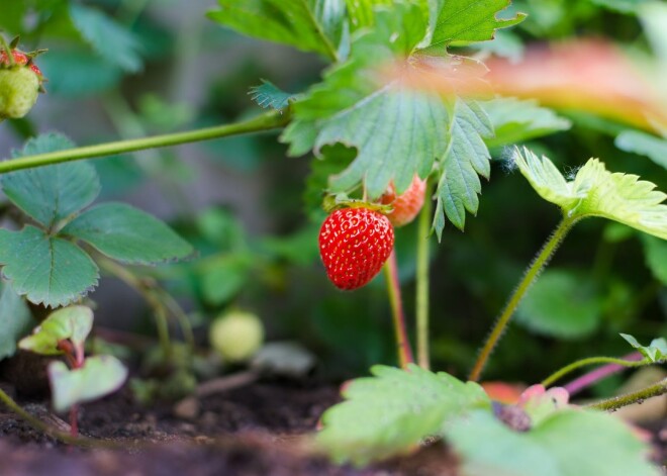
Query: Compare the depth of the strawberry calyx at pixel (353, 203) and the green unripe berry on ground at pixel (236, 336); which is closer to the camera? Tell me briefly.
Result: The strawberry calyx is closer.
Query: Which is nearer to us in this shot, the reddish stem at pixel (398, 312) or the green leaf at pixel (394, 411)? Tell me briefly.
Result: Looks like the green leaf.
Query: What is the true length of the strawberry calyx at pixel (353, 203), not its size in pixels, in m? Tell me briefly.
Result: It measures roughly 0.019 m.
Query: Tell me how wide the reddish stem at pixel (398, 312) is. Use m. Tell me briefly.
Result: roughly 0.004 m
Query: what length is the green leaf at pixel (394, 411)
Use m. Tell me briefly.
Result: Somewhere around 0.040 m.
Query: Which one is more distant from the lens: the red strawberry at pixel (355, 246) or the green stem at pixel (423, 282)? Tell me briefly.
Result: I think the green stem.
Query: I need the width of the green stem at pixel (423, 282). Use m. Tell me briefly.
Result: It's about 0.003 m across.
